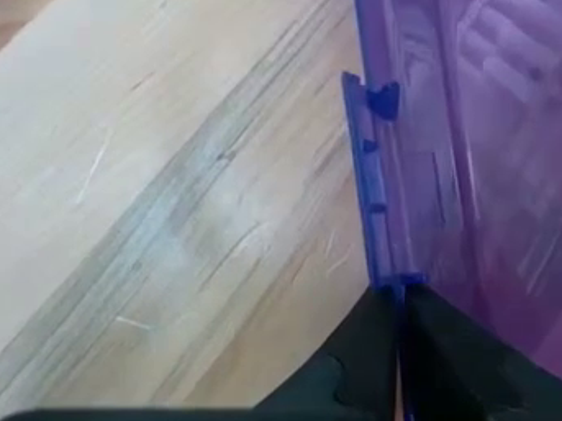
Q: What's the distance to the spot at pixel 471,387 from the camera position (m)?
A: roughly 0.062 m
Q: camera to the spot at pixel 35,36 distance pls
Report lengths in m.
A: roughly 0.124 m
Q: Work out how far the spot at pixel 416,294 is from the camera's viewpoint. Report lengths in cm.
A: roughly 9.7 cm
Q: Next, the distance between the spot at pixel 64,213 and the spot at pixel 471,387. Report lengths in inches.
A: roughly 3.5 in
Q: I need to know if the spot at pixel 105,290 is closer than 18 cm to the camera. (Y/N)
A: Y
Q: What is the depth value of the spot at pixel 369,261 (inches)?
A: roughly 4.5 in
